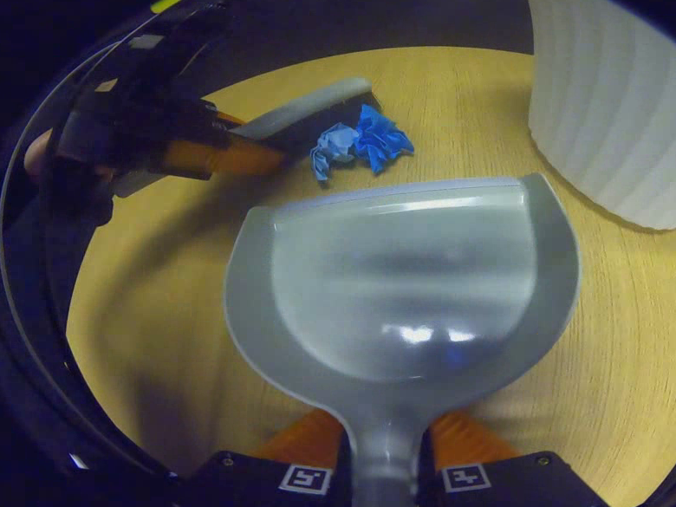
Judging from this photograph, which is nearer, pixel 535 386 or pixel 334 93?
pixel 535 386

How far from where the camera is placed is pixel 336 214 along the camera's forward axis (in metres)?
0.19

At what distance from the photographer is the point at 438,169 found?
0.21 metres

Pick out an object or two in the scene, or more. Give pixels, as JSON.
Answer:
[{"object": "ribbed white garbage bin", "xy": [628, 125]}]

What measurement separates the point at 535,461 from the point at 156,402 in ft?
1.03

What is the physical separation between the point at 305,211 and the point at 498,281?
13.7 centimetres

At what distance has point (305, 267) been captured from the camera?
186 millimetres

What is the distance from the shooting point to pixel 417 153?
0.744 feet

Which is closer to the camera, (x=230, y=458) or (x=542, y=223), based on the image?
(x=230, y=458)

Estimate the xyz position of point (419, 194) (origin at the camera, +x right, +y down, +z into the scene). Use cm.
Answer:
(5.1, -4.5, 17.6)

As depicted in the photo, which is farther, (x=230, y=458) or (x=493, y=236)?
(x=493, y=236)

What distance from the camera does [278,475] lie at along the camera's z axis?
58mm

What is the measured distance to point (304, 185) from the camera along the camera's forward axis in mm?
251

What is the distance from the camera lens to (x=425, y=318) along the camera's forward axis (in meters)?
0.15

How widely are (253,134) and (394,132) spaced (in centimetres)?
12.0

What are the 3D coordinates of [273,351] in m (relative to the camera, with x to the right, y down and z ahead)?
(-0.037, 0.059, 0.145)

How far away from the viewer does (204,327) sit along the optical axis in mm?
223

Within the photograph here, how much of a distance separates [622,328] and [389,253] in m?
0.17
